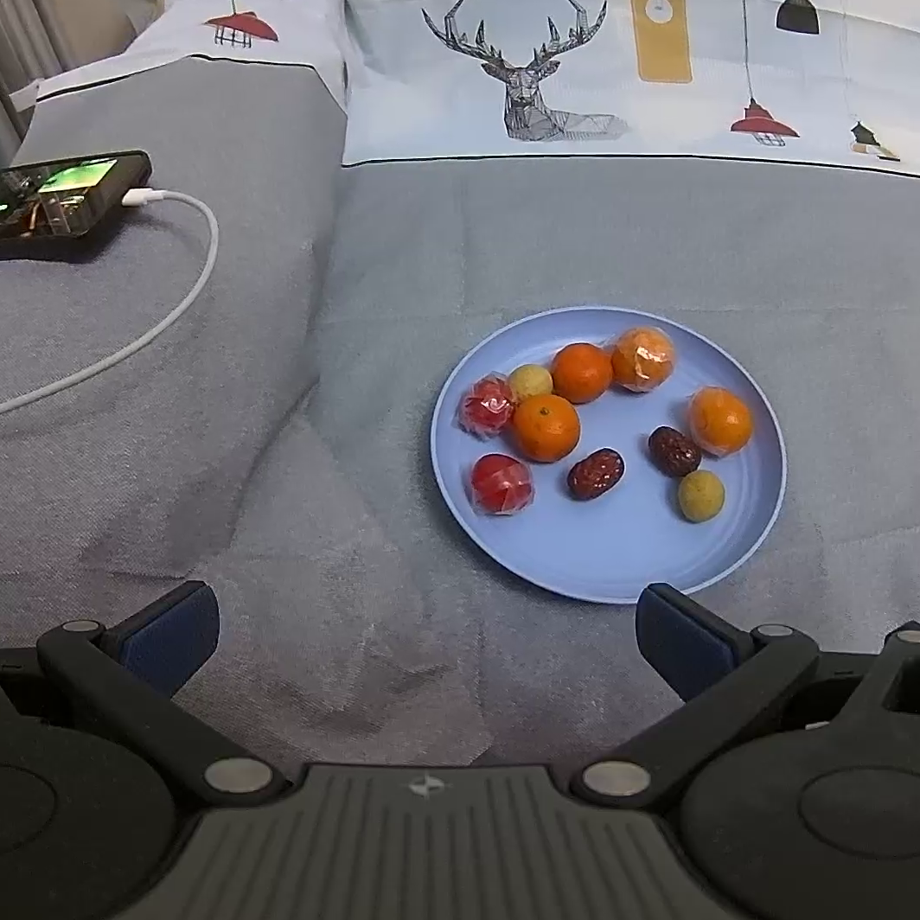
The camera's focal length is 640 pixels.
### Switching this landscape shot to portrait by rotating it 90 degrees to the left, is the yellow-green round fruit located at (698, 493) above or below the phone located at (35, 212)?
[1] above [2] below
1

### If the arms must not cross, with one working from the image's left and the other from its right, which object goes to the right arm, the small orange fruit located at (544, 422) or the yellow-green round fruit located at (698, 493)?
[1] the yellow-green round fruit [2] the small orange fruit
1

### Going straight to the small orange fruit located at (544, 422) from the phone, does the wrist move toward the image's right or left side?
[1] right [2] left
1

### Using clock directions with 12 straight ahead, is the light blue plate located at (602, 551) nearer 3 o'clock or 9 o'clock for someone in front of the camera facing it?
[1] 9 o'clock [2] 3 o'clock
1

